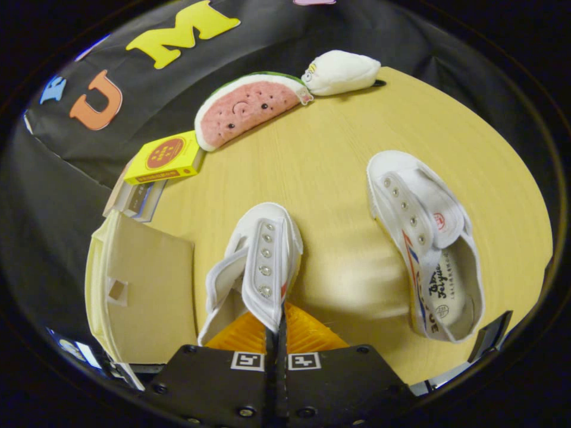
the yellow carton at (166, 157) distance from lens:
44 cm
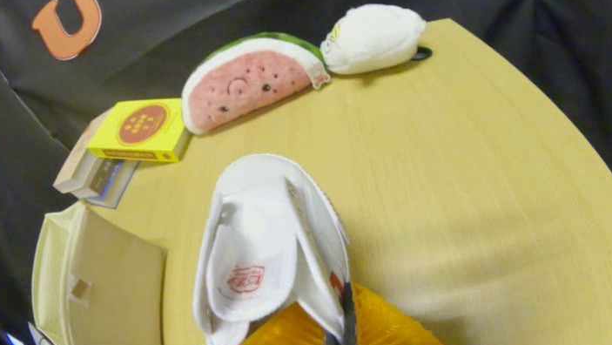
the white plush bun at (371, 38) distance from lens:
40 cm
